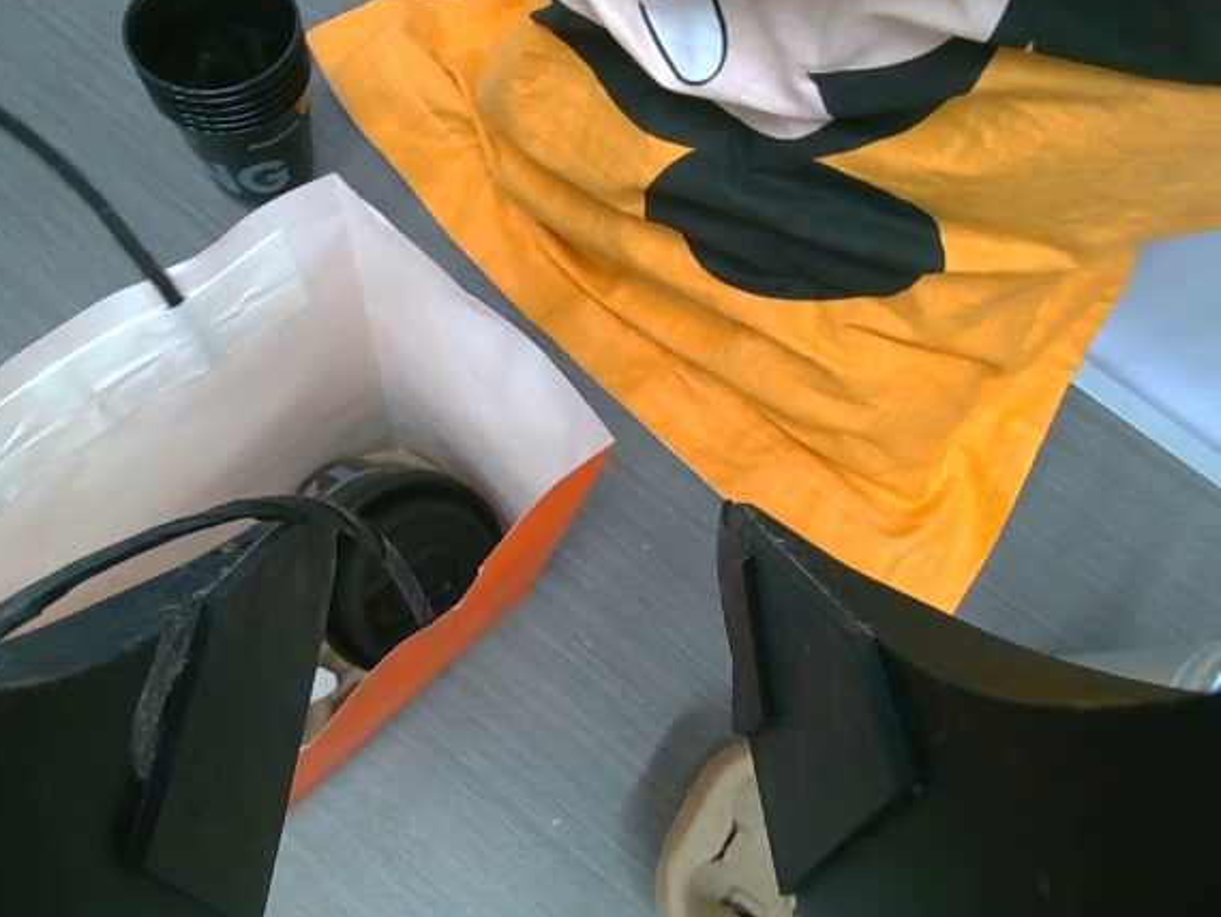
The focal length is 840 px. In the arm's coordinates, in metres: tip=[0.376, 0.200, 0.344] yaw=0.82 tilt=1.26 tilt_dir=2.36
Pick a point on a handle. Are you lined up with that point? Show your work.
Handle: pixel (294, 517)
Going straight down, the gripper lands at: (478, 679)
Gap right in the picture ≈ -0.037 m
Gap up in the picture ≈ -0.004 m
Picture right, in the arm's axes = (cos(yaw), sin(yaw)) = (cos(0.82), sin(0.82)) = (0.682, 0.731)
Picture up, in the arm's axes = (-sin(yaw), cos(yaw)) = (-0.731, 0.682)
Move = gap right × picture right + gap up × picture up = -0.037 × (0.682, 0.731) + (-0.004) × (-0.731, 0.682) = (-0.022, -0.030) m
Target = tip + move = (0.376, 0.200) + (-0.022, -0.030) = (0.354, 0.170) m
Length of the move = √((-0.022)² + (-0.030)²) = 0.037 m
Lined up (within 0.02 m)? 0.037 ≥ 0.02, so no
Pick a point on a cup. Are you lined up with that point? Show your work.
Cup: pixel (215, 37)
Going straight down, the gripper lands at: (478, 679)
Gap right in the picture ≈ -0.163 m
Gap up in the picture ≈ 0.342 m
Picture right, in the arm's axes = (cos(yaw), sin(yaw)) = (cos(0.82), sin(0.82)) = (0.682, 0.731)
Picture up, in the arm's axes = (-sin(yaw), cos(yaw)) = (-0.731, 0.682)
Move = gap right × picture right + gap up × picture up = -0.163 × (0.682, 0.731) + 0.342 × (-0.731, 0.682) = (-0.361, 0.114) m
Target = tip + move = (0.376, 0.200) + (-0.361, 0.114) = (0.015, 0.314) m
Length of the move = √((-0.361)² + 0.114²) = 0.379 m
Lined up (within 0.02 m)? 0.379 ≥ 0.02, so no
